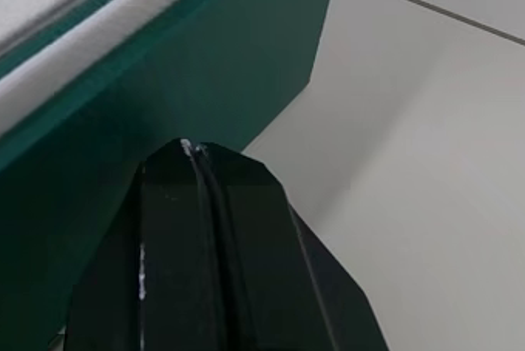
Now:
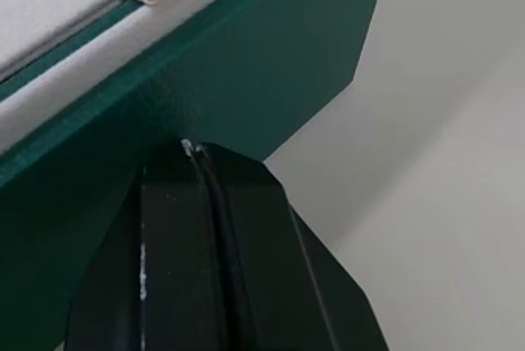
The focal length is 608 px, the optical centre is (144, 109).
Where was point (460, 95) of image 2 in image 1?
[344, 179]
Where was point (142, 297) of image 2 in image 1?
on the gripper
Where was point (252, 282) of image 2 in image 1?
on the gripper
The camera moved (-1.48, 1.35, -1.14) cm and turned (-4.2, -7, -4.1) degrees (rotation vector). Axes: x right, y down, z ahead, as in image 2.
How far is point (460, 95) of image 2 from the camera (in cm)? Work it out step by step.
Same point in image 1: (344, 179)
Lens distortion: small
Without the rotation = (344, 179) rotated by (4.2, 7, 4.1) degrees = (424, 154)
Parallax in y = 154 − 95 = 59 px
Pixels from centre = 154 − 109 = 45 px
Depth = (focal length × move down − pixels from centre × move ahead) / parallax = (608 × 1.35 − 45 × (-1.14)) / 59 = (820.8 − (-51.3)) / 59 = 872.1 / 59 = 14.8 cm
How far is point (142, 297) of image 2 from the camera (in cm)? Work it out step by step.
Same point in image 1: it moves with the camera, so can't triangulate
Depth by eye ≈ 6.0 cm
